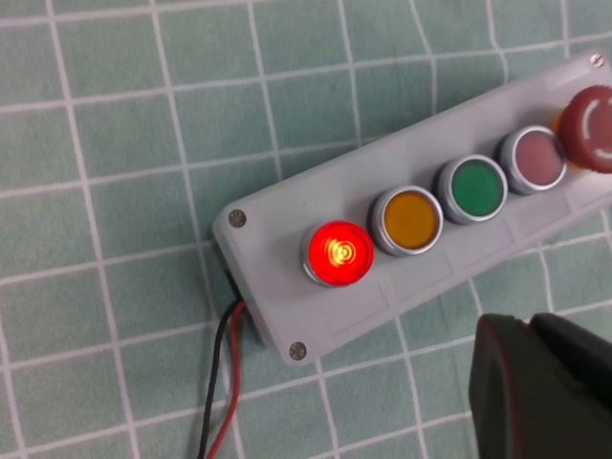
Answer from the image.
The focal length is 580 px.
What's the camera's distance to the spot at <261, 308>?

8.9 inches

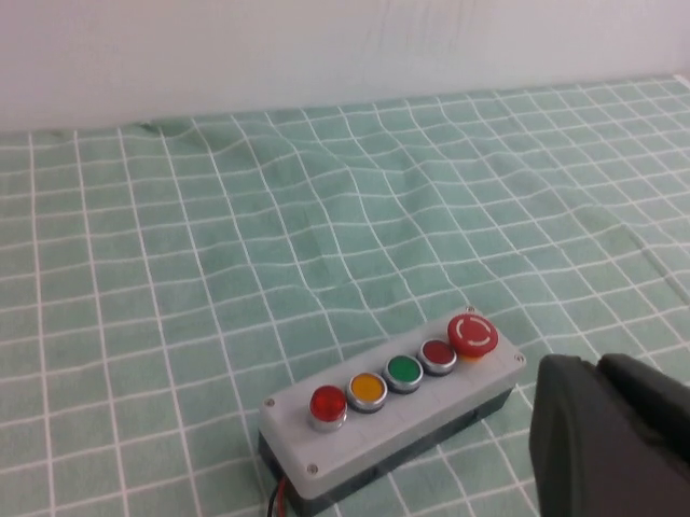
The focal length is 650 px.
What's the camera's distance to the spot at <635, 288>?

26.1 inches

